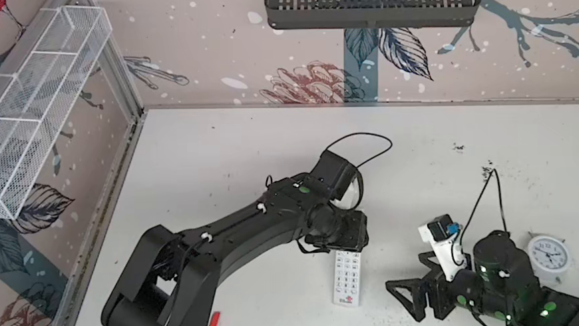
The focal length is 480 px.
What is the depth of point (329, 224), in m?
0.767
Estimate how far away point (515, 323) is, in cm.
63.5
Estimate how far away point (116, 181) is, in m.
1.181
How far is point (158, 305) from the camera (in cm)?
49.3
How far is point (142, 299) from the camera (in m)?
0.495
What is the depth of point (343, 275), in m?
0.891
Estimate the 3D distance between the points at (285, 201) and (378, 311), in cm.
36.8
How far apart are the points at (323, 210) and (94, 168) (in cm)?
76.2
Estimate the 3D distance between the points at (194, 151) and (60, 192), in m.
0.294
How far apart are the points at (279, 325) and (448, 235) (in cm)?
37.2
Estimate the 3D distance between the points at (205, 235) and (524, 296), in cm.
42.0
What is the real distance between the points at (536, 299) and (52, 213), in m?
0.891
